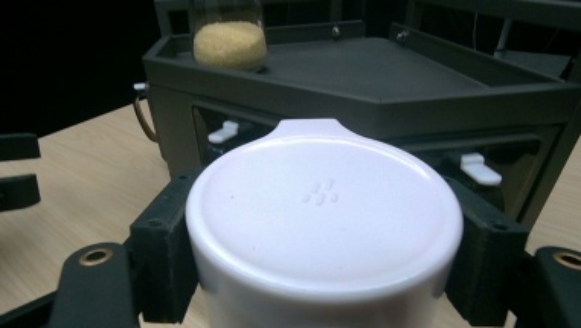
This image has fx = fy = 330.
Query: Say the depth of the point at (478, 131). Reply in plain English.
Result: Depth: 18.8 centimeters.
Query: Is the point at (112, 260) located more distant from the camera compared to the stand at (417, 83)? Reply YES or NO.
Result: NO.
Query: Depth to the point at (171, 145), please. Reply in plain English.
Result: About 30.2 centimeters from the camera.
